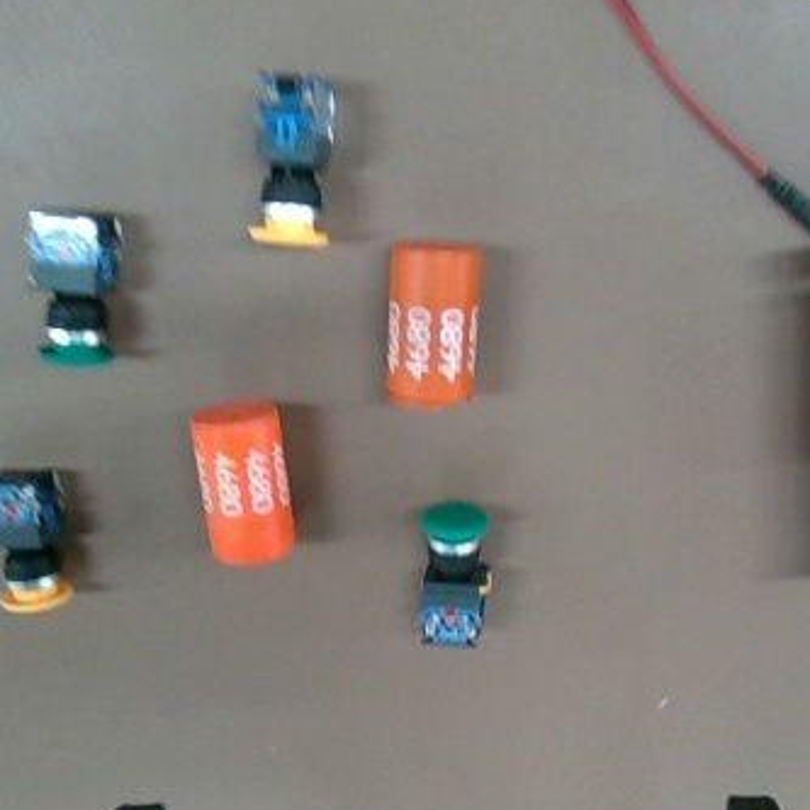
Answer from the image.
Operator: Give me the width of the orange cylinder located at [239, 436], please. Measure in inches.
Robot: approx. 1.8 inches
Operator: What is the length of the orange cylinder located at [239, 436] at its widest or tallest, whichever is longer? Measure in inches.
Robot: approx. 3.5 inches
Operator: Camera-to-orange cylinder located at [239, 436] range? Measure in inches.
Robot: approx. 19.3 inches
